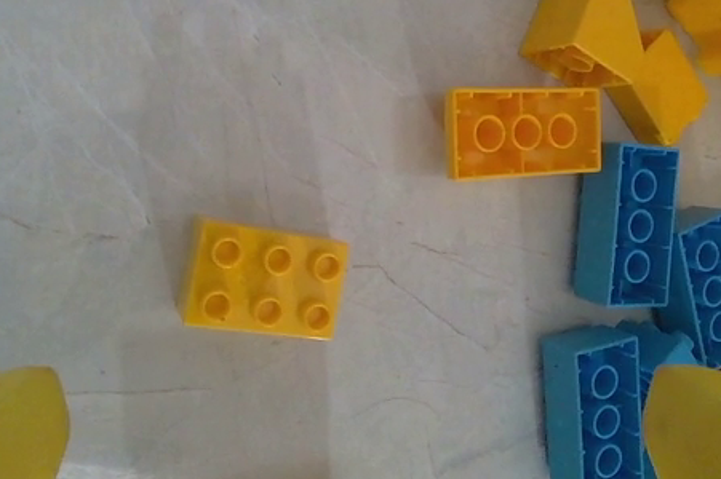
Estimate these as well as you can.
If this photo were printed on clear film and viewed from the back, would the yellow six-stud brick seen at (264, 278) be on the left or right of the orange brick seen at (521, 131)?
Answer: right
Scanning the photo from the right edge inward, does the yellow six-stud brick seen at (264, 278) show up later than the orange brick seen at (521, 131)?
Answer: yes
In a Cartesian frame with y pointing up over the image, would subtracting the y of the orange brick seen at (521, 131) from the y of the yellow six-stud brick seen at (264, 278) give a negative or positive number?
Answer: negative
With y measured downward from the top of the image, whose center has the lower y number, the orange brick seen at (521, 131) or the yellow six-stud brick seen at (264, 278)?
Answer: the orange brick
